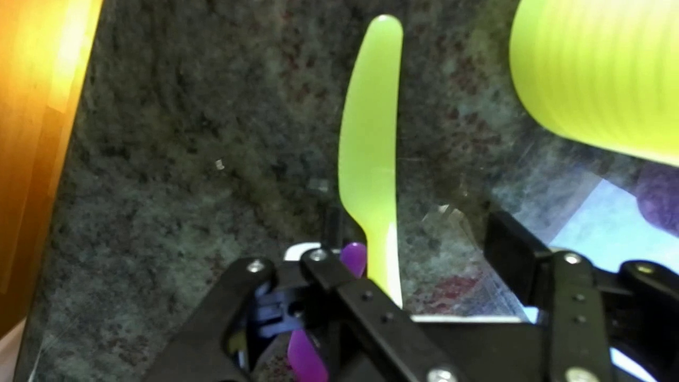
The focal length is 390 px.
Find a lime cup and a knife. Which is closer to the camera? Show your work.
Lime cup: pixel (600, 69), depth ~ 9.9 cm
Knife: pixel (371, 144), depth ~ 15.1 cm
Compare the depths: 9.9 < 15.1
Closer to the camera: lime cup
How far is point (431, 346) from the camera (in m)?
0.077
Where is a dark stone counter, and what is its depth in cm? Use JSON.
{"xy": [185, 174], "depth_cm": 15.8}
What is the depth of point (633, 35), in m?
0.088
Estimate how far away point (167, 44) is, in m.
0.139
